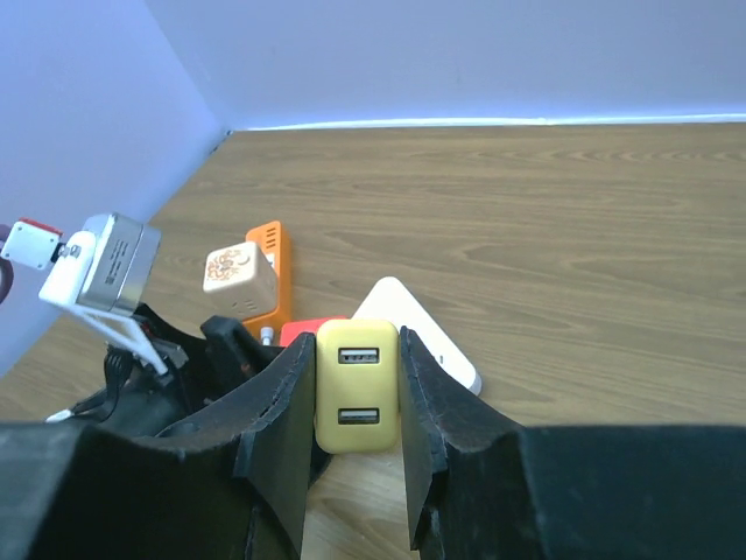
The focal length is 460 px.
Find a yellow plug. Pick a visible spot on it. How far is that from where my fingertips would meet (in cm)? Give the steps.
Where the fingertips would meet: pixel (359, 342), depth ≈ 14.9 cm
Yellow plug: pixel (356, 350), depth ≈ 14.0 cm
Ahead = object depth - fingertip depth = 14.0 - 14.9 = -0.9 cm
Right of the fingertips ≈ -0.1 cm
Down from the fingertips ≈ 0.1 cm
Distance = √(ahead² + right² + down²) = √((-0.9)² + (-0.1)² + 0.1²) = 0.9 cm
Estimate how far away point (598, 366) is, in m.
0.37
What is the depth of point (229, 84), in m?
0.83
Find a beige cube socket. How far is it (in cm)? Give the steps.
Pixel: (239, 282)
Edge pixels: (230, 247), (249, 318)
Apparent size = √((249 - 230)² + (318 - 247)²) = 73 px
True size ≈ 7.6 cm
Depth = focal length × true size / apparent size = 460 × 7.6 / 73 = 47.9 cm
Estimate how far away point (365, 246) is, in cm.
55.3
